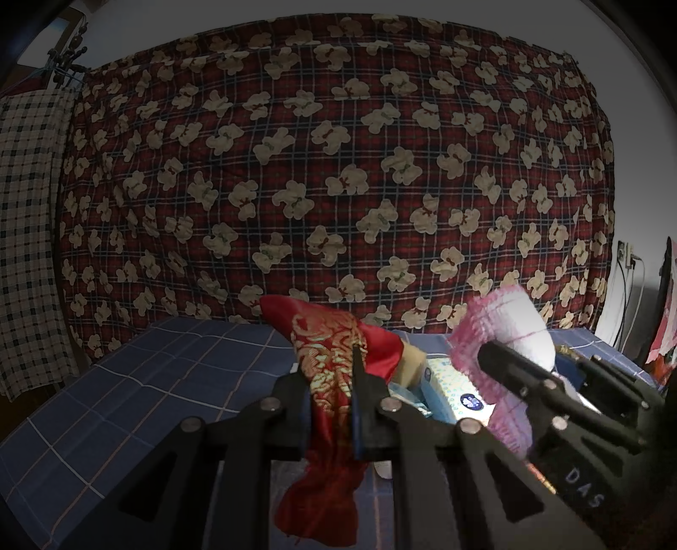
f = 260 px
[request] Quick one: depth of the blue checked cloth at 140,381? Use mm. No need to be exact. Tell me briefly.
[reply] 291 millimetres.
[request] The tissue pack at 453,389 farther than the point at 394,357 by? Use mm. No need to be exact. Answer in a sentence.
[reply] The gap is 113 millimetres.
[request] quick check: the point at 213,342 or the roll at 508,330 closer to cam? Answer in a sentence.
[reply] The roll at 508,330 is nearer.
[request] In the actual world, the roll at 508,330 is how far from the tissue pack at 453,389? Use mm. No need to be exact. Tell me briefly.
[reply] About 172 millimetres, straight-line.
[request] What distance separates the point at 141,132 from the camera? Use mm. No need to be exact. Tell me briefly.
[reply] 405 millimetres, roughly.
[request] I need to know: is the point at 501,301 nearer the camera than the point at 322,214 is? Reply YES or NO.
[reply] YES
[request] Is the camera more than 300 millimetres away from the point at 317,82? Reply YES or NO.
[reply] YES
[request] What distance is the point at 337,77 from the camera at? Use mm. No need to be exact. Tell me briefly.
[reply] Close to 395 millimetres.
